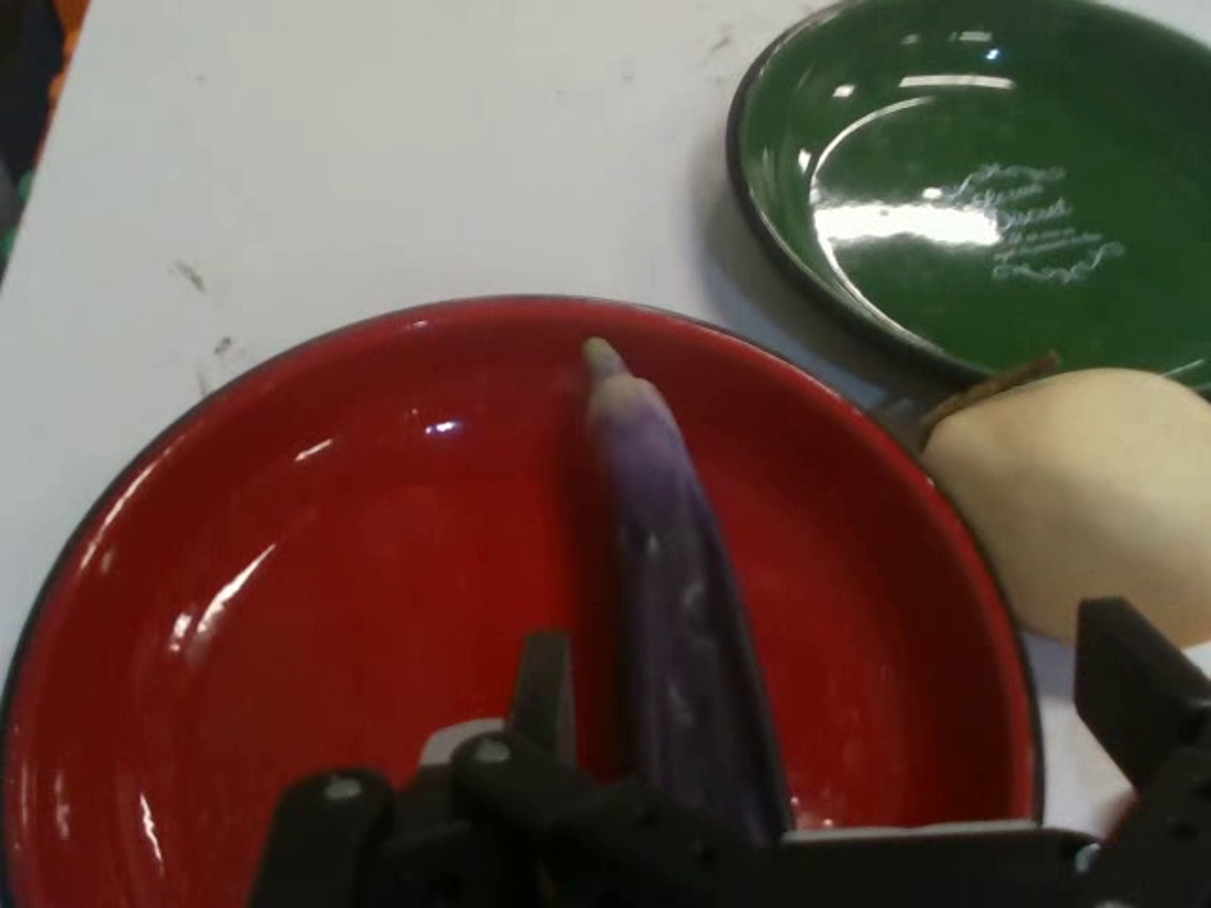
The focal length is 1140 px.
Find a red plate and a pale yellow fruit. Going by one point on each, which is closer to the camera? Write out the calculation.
Red plate: pixel (320, 566), depth: about 32.6 cm
Pale yellow fruit: pixel (1087, 498), depth: about 29.0 cm
Compare the depths: 29.0 < 32.6
Closer: pale yellow fruit
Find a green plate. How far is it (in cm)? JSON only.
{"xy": [982, 178], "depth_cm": 44.5}
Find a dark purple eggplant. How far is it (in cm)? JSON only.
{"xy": [672, 608], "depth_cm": 28.9}
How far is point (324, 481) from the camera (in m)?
0.338
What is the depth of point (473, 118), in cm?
45.3
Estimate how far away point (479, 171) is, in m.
0.435
